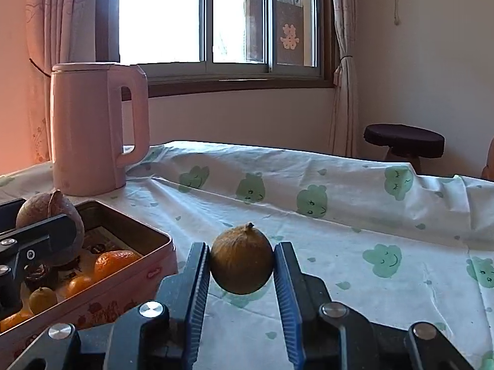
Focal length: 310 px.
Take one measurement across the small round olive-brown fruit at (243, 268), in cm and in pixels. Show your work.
Physical size ~ 2.7 cm
Opposite edges: (232, 228), (250, 293)
Size in pixels = sqrt((250 - 232)**2 + (293 - 228)**2) = 67 px
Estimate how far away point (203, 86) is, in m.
1.482
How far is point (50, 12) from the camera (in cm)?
80.1
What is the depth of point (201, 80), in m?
1.480
